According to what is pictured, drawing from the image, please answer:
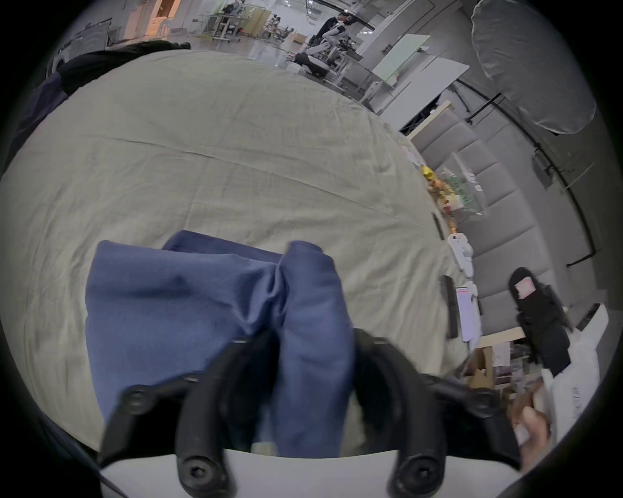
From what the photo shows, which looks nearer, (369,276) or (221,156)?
(221,156)

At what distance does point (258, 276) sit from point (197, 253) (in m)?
0.064

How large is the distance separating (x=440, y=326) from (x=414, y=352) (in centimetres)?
12.4

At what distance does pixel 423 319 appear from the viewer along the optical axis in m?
0.292

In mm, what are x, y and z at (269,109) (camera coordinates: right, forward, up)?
(-91, 317, 302)

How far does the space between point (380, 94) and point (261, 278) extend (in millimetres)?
4308

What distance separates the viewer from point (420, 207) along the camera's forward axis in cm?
48.3

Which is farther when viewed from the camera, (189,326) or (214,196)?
(214,196)

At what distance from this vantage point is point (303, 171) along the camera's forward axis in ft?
0.914

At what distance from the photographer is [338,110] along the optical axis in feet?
1.698

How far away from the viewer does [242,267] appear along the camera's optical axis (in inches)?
5.79

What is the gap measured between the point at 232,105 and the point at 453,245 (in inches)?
28.97

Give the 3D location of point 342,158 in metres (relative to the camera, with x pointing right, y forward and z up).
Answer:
(0.066, 0.361, 0.196)

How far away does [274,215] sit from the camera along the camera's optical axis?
21.8cm

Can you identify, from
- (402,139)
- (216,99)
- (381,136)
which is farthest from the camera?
(402,139)

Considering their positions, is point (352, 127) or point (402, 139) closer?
point (352, 127)

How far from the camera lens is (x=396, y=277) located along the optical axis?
0.960 ft

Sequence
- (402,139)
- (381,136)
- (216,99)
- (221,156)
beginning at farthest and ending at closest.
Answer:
(402,139)
(381,136)
(216,99)
(221,156)

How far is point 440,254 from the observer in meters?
0.436

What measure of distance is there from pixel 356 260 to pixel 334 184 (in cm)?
13.9

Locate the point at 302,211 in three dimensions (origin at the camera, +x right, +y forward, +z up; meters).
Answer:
(-0.012, 0.243, 0.052)

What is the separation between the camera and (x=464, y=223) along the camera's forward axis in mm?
598

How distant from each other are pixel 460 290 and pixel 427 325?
0.256 m
